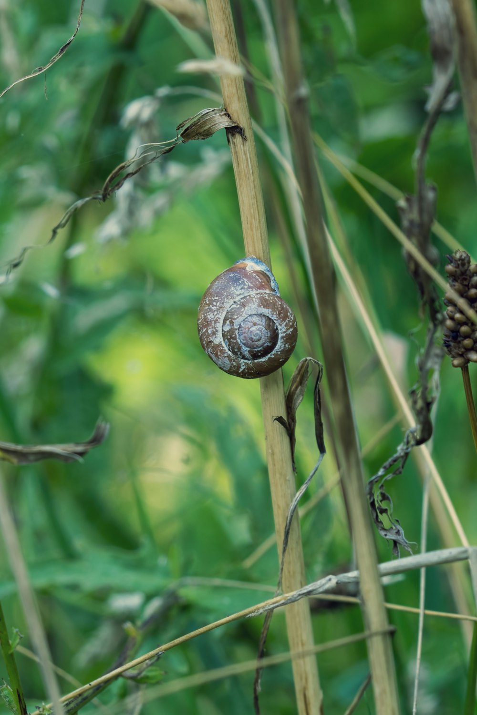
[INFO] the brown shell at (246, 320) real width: 1.8cm
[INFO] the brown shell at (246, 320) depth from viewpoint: 17.0cm
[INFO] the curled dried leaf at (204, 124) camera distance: 16.0cm
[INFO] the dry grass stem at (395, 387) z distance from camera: 19.7cm
